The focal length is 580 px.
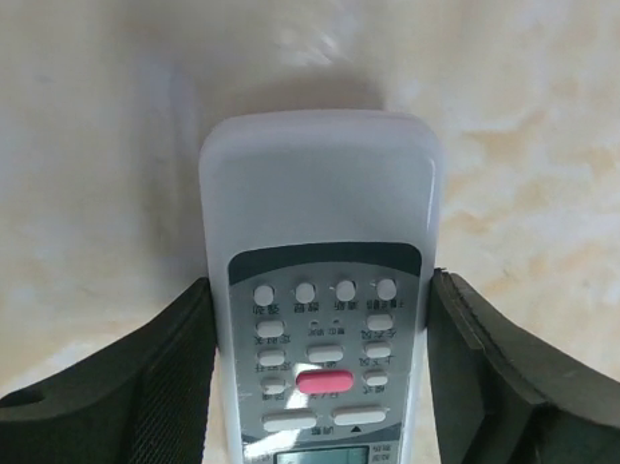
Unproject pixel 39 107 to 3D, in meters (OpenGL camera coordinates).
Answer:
(-0.054, 0.025, -0.117)

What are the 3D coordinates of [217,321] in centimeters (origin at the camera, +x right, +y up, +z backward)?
(-2.1, -2.1, -13.7)

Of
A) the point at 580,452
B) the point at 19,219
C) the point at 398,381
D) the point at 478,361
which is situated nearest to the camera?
the point at 580,452

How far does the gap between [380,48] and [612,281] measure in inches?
5.69

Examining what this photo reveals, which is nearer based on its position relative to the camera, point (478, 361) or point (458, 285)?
point (478, 361)

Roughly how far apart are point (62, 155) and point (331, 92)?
0.201ft

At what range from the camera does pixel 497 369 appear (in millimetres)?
91

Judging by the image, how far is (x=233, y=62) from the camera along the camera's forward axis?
0.125 metres

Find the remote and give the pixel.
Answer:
(323, 334)

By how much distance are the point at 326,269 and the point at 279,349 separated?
1.01 inches

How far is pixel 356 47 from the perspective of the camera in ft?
0.435

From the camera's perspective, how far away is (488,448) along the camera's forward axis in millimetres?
99

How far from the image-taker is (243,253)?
130 millimetres

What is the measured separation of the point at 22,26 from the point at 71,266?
0.056 meters

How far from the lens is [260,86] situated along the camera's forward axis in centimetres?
13.0

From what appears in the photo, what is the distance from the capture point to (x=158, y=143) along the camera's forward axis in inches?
5.09

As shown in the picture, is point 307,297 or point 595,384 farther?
point 307,297

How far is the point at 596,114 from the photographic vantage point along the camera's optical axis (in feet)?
0.556
